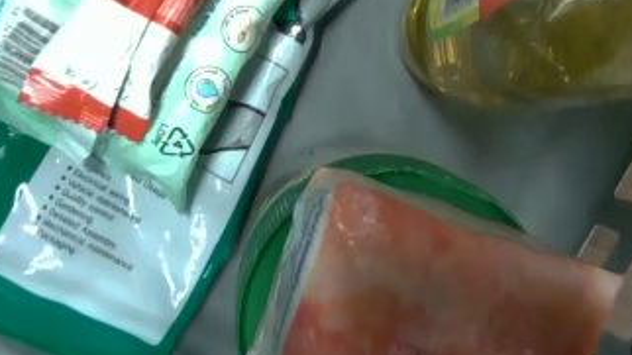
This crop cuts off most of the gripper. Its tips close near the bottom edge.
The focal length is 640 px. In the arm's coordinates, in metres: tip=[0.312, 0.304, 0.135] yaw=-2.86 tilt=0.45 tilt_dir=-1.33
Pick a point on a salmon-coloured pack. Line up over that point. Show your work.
Salmon-coloured pack: at (432, 322)
Where the gripper would land: (296, 335)
Error right in the image ≈ 0.021 m
Error up in the image ≈ 0.002 m
Image right, in the arm's axes = (cos(yaw), sin(yaw)) = (cos(-2.86), sin(-2.86)) = (-0.961, -0.278)
Image up, in the arm's axes = (-sin(yaw), cos(yaw)) = (0.278, -0.961)
Move = error right × image right + error up × image up = 0.021 × (-0.961, -0.278) + 0.002 × (0.278, -0.961) = (-0.020, -0.008) m
Goal = tip + move = (0.312, 0.304) + (-0.020, -0.008) = (0.292, 0.296) m
Distance to move = √((-0.020)² + (-0.008)²) = 0.022 m
Lined up before moving (within 0.02 m)? 0.022 ≥ 0.02, so no
